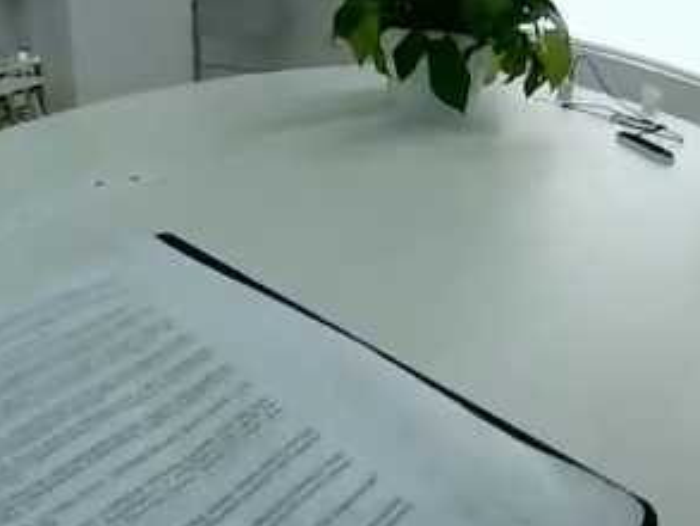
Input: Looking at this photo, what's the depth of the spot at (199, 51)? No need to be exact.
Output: 133 inches
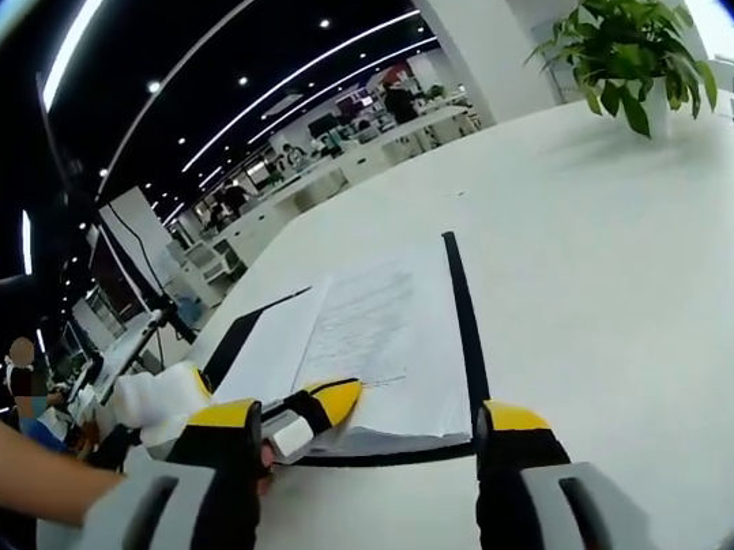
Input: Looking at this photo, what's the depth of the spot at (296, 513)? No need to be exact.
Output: 7 inches
